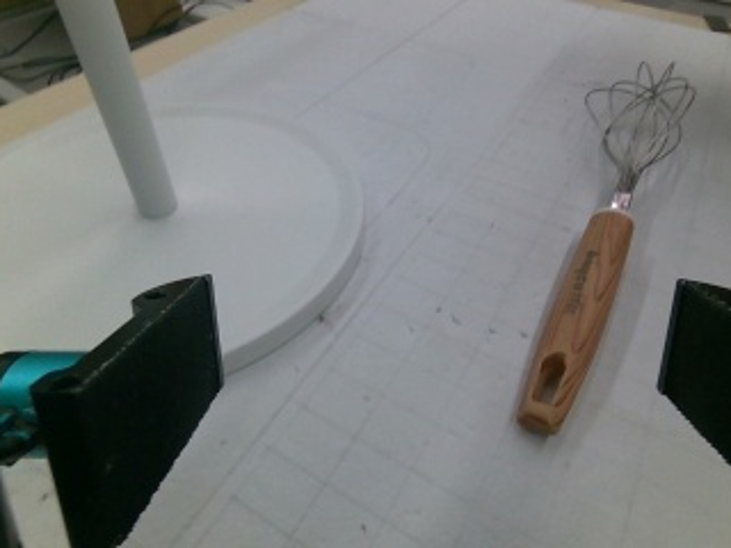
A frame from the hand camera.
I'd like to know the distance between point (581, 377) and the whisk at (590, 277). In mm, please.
48 mm
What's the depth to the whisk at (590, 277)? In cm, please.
21.1 cm
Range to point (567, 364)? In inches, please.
7.3 in
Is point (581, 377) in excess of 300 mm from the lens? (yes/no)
No
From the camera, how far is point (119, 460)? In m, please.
0.068 m
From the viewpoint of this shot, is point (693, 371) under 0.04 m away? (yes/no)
No
